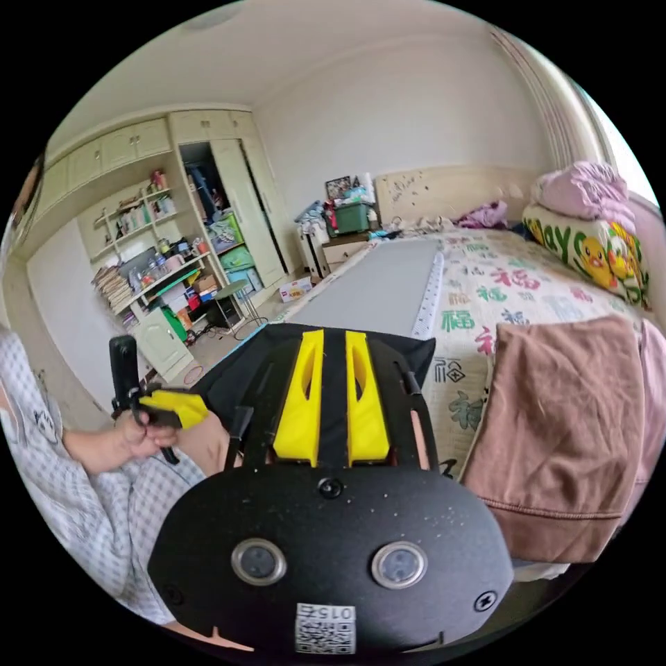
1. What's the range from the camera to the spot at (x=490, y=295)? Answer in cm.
55.9 centimetres
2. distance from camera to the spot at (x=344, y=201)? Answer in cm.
205.6 centimetres
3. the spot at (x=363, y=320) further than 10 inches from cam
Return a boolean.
true
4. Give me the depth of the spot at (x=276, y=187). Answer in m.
2.511 metres
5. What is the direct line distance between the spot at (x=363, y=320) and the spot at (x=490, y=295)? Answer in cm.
50.3 centimetres
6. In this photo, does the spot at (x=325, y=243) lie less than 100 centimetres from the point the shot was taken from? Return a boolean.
false
